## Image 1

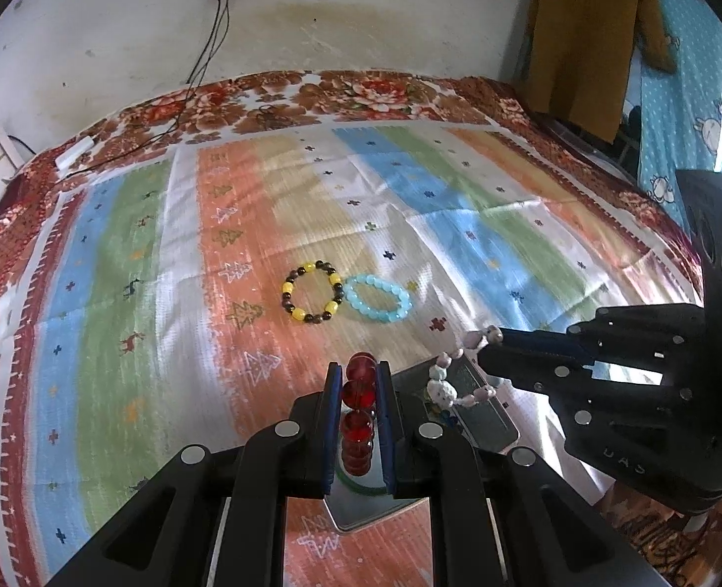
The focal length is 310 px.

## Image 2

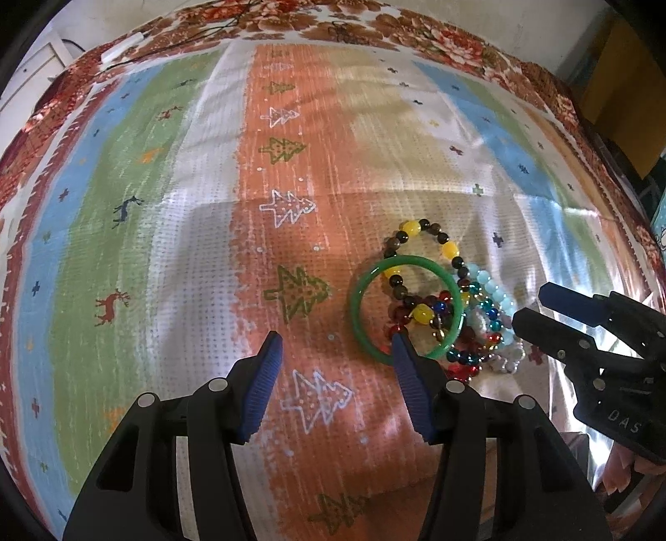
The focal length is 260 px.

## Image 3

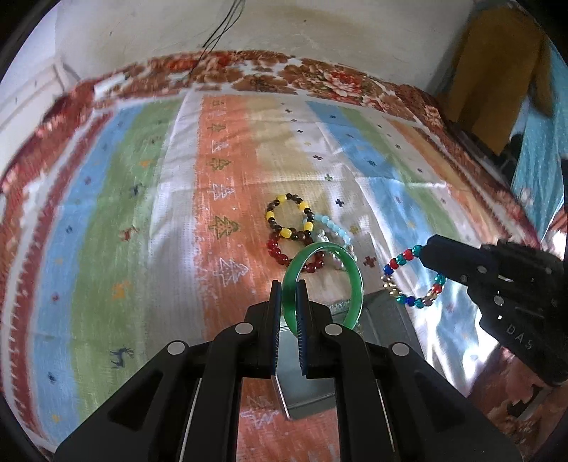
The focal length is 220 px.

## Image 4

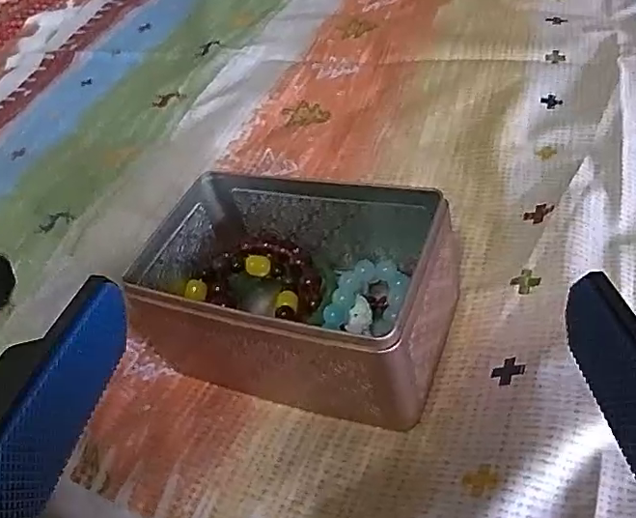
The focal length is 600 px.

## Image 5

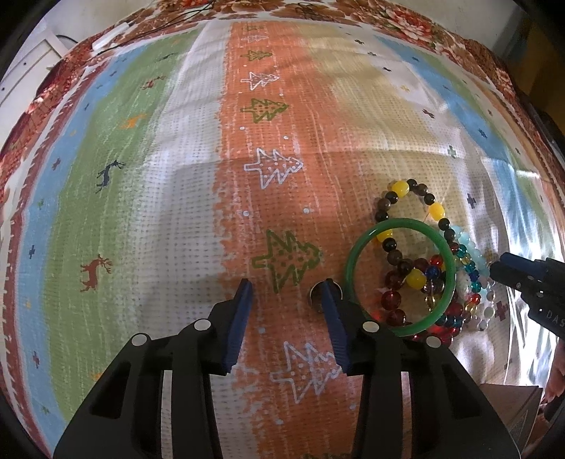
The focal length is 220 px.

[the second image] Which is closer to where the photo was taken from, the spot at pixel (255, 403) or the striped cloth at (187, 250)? The spot at pixel (255, 403) and the striped cloth at (187, 250) differ in depth, and the closer of them is the spot at pixel (255, 403).
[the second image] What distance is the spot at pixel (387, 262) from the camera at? The spot at pixel (387, 262) appears at a camera distance of 16.9 centimeters.
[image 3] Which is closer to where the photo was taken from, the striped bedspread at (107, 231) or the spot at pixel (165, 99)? Between the striped bedspread at (107, 231) and the spot at pixel (165, 99), the one closer to the camera is the striped bedspread at (107, 231).
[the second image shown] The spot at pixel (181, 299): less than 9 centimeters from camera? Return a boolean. False
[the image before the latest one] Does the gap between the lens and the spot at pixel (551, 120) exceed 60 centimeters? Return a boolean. False
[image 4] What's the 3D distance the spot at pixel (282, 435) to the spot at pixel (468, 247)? Taking depth into account, the spot at pixel (282, 435) and the spot at pixel (468, 247) are 14.8 centimeters apart.
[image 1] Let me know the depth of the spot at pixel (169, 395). The spot at pixel (169, 395) has a depth from the camera of 23.6 centimeters.
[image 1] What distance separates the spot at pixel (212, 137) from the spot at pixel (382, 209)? The spot at pixel (382, 209) lies at a distance from the spot at pixel (212, 137) of about 49.4 centimeters.
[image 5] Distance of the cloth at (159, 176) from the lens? Measured from the camera, the cloth at (159, 176) is 14.0 centimeters away.
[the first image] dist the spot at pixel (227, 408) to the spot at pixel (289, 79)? Measured point to point, the spot at pixel (227, 408) and the spot at pixel (289, 79) are 94.4 centimeters apart.
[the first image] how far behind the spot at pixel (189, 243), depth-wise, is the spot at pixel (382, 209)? The depth of the spot at pixel (382, 209) exceeds that of the spot at pixel (189, 243) by 7.2 centimeters.
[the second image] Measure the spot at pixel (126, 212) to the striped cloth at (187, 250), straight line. A string stretched from the spot at pixel (126, 212) to the striped cloth at (187, 250) would measure 8.1 centimeters.
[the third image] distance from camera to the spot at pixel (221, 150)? From the lens, the spot at pixel (221, 150) is about 38.3 centimeters away.
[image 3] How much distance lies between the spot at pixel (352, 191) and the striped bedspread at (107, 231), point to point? In the real scene, the spot at pixel (352, 191) and the striped bedspread at (107, 231) are separated by 41.0 centimeters, point to point.
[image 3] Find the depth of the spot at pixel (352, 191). The depth at the spot at pixel (352, 191) is 37.8 centimeters.
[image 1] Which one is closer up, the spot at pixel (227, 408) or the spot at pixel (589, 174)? Of the spot at pixel (227, 408) and the spot at pixel (589, 174), nearest the camera position is the spot at pixel (227, 408).
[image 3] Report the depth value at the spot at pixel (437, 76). The depth at the spot at pixel (437, 76) is 83.1 centimeters.
